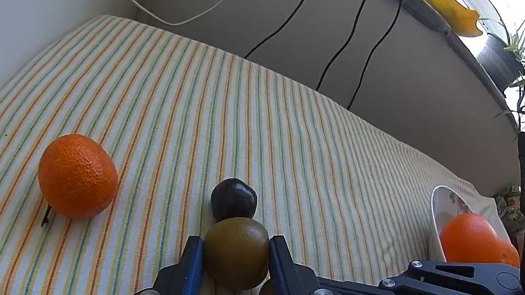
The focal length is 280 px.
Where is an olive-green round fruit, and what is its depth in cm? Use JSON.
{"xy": [237, 253], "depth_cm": 10.9}
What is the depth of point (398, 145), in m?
0.320
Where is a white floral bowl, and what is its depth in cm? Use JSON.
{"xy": [448, 205], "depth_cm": 24.2}
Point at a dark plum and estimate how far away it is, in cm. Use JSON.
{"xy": [233, 198], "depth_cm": 13.7}
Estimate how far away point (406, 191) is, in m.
0.258
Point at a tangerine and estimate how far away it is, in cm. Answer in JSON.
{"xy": [77, 181], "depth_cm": 9.2}
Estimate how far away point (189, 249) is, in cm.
10.7
